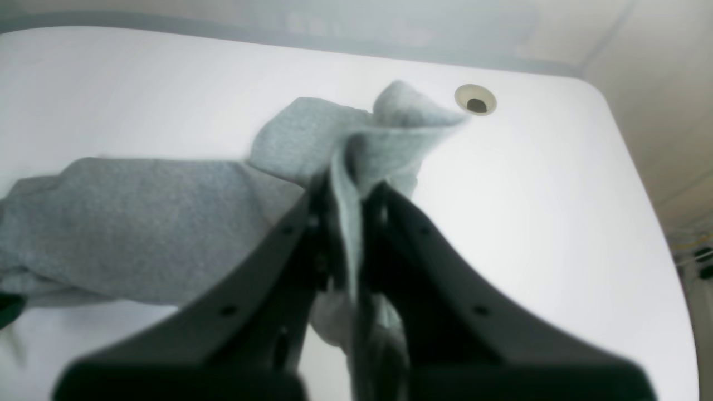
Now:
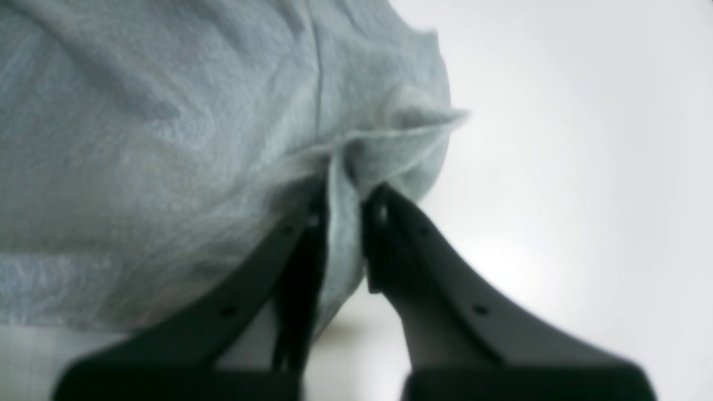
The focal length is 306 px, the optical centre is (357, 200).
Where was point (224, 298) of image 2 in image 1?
on the gripper
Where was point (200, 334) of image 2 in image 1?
on the gripper
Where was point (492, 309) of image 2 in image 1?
on the gripper
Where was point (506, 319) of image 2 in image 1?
on the gripper
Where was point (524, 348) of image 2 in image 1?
on the gripper
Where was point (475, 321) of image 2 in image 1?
on the gripper
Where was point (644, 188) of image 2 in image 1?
out of view
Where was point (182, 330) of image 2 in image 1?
on the gripper
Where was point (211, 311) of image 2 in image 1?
on the gripper
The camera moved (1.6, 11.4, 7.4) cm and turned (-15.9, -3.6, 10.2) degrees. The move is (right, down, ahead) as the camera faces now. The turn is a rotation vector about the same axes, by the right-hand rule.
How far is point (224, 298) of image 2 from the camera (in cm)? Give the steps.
Same point in image 1: it moves with the camera, so can't triangulate
Depth ≈ 6.2 cm
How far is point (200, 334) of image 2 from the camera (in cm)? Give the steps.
Same point in image 1: it moves with the camera, so can't triangulate
Depth ≈ 5.2 cm
